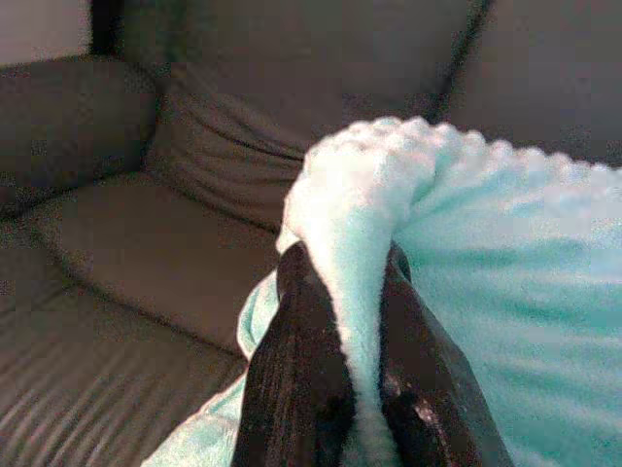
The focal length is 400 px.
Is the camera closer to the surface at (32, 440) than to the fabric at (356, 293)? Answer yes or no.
No.
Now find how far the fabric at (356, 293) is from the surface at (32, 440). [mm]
It's about 498 millimeters.
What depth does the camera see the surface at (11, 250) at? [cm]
It's roughly 55.1 centimeters from the lens.
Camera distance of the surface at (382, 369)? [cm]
Maybe 6.1 centimeters.
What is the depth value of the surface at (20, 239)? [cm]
The depth is 57.2 centimeters.
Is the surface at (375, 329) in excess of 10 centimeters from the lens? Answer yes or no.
No.
